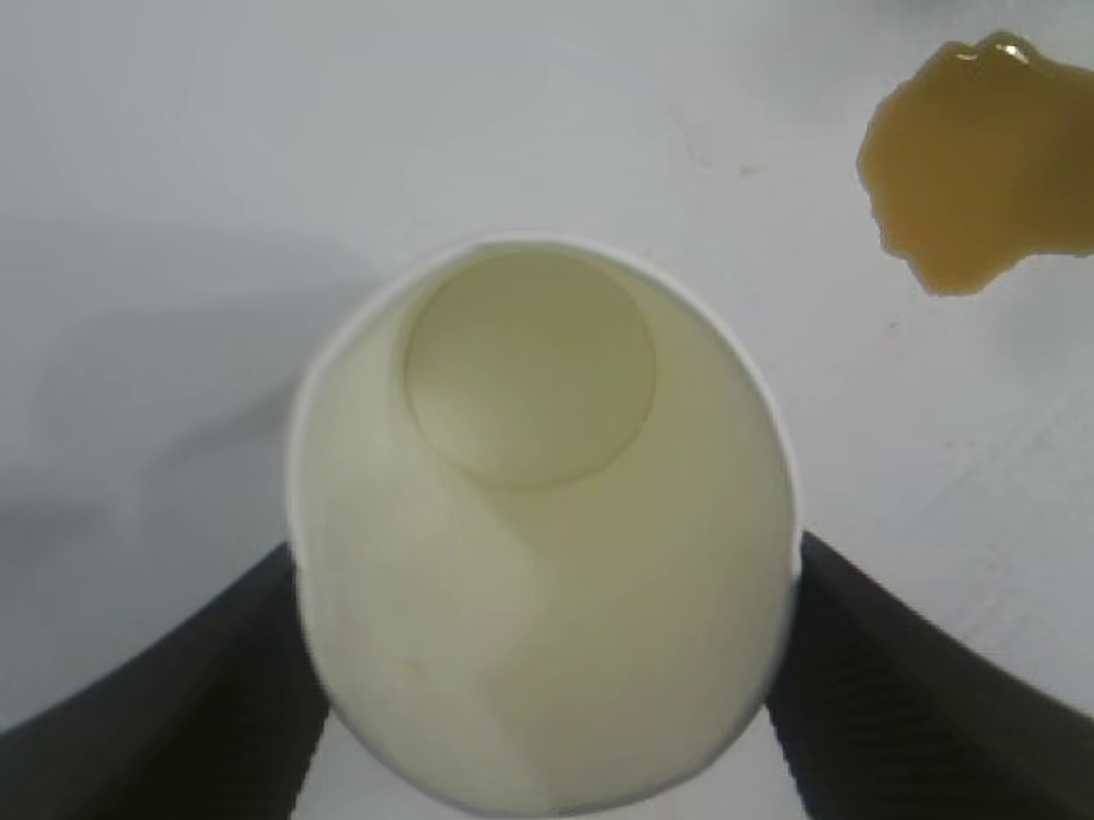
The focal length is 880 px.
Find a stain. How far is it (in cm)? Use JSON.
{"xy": [983, 163], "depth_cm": 25.5}
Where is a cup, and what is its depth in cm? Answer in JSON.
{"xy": [539, 547], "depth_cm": 16.9}
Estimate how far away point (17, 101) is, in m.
0.259
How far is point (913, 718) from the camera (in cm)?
7.8
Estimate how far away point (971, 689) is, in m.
0.080
